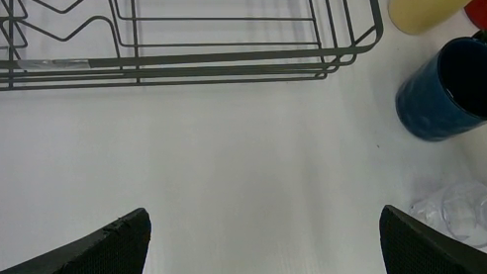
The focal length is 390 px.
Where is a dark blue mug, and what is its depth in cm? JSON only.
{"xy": [463, 88], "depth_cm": 43.4}
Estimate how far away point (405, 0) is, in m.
0.439
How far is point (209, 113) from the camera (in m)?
0.395
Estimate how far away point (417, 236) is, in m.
0.109
